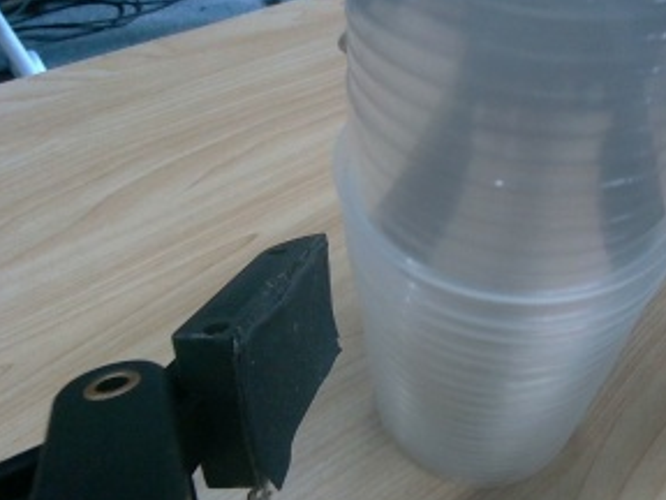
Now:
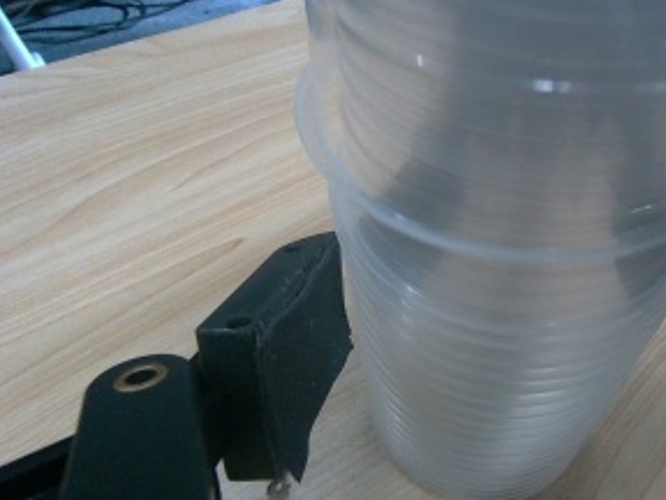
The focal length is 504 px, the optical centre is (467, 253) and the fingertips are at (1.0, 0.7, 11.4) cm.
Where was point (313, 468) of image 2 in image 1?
[312, 458]
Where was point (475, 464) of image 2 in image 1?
[473, 447]
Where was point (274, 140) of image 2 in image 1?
[282, 139]
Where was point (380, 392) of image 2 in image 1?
[383, 380]
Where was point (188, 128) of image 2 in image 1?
[201, 128]
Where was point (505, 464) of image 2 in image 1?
[502, 446]
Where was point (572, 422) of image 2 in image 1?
[567, 405]
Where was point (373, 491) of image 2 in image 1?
[373, 475]
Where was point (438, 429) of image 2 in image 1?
[439, 411]
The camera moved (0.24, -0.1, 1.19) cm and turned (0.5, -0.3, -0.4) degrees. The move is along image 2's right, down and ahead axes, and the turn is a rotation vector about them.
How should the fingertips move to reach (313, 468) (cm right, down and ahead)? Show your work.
In image 1: (312, 458)
Lens distortion: small
Corrected for the turn = (312, 458) rotated by (-0.5, 0.3, 0.4) degrees = (313, 462)
Shift in y = 462 - 468 = -6 px, too small to triangulate
Depth by eye ~ 14.8 cm
Right of the camera = (x - centre x) * depth / focal length = (313 - 467) * 14.8 / 504 = -4.5 cm
Down from the camera = (y - centre y) * depth / focal length = (468 - 253) * 14.8 / 504 = 6.3 cm
Offset = (right, down, depth) - fingertips = (-4.5, 6.3, 14.8) - (1.0, 0.7, 11.4) = (-5.5, 5.6, 3.4) cm
Is that point where the fingertips would close? no
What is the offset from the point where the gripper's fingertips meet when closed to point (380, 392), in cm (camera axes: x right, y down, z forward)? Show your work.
In image 1: (383, 380)
Lens distortion: small
Corrected for the turn = (383, 380) rotated by (-0.5, 0.3, 0.4) degrees = (385, 384)
Shift in y = 384 - 392 = -8 px, too small to triangulate
Depth by eye ~ 11.1 cm
Right of the camera = (x - centre x) * depth / focal length = (380 - 467) * 11.1 / 504 = -1.9 cm
Down from the camera = (y - centre y) * depth / focal length = (392 - 253) * 11.1 / 504 = 3.1 cm
Offset = (right, down, depth) - fingertips = (-1.9, 3.1, 11.1) - (1.0, 0.7, 11.4) = (-2.9, 2.4, -0.3) cm
Is that point where the fingertips would close? no
